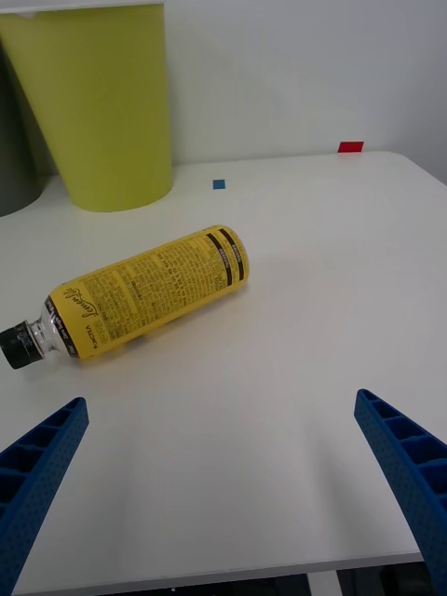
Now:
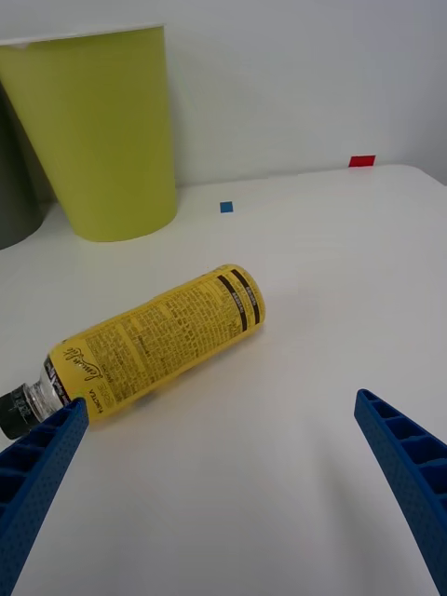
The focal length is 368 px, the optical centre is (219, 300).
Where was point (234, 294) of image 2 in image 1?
[220, 250]
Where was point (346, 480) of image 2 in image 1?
[314, 410]
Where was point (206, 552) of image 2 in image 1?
[186, 463]
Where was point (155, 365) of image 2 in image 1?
[146, 308]
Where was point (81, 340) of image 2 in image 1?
[79, 282]
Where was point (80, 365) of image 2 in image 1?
[78, 303]
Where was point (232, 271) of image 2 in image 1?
[220, 230]
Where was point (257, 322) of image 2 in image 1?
[241, 278]
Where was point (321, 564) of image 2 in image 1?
[287, 472]
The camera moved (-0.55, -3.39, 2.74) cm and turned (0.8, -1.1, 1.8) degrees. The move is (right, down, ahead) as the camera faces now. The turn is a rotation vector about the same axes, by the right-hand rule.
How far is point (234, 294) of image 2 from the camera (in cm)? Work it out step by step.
Match in image 1: (220, 250)
Lens distortion: small
Without the rotation = (220, 250) rotated by (-0.8, 1.1, -1.8) degrees = (226, 255)
Parallax in y = 255 - 294 = -39 px
Pixels from centre = 255 - 300 = -45 px
Depth = (focal length · move down - pixels from centre · move ahead) / parallax = (368 · (-3.39) - (-45) · 2.74) / (-39) = (-1247.52 - (-123.3)) / (-39) = -1124.22 / (-39) = 28.8 cm
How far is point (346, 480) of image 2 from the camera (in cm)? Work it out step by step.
Match in image 1: (314, 410)
Lens distortion: small
Without the rotation = (314, 410) rotated by (-0.8, 1.1, -1.8) degrees = (326, 413)
Parallax in y = 413 - 480 = -67 px
Pixels from centre = 413 - 300 = 113 px
Depth = (focal length · move down - pixels from centre · move ahead) / parallax = (368 · (-3.39) - 113 · 2.74) / (-67) = (-1247.52 - 309.62) / (-67) = -1557.14 / (-67) = 23.2 cm
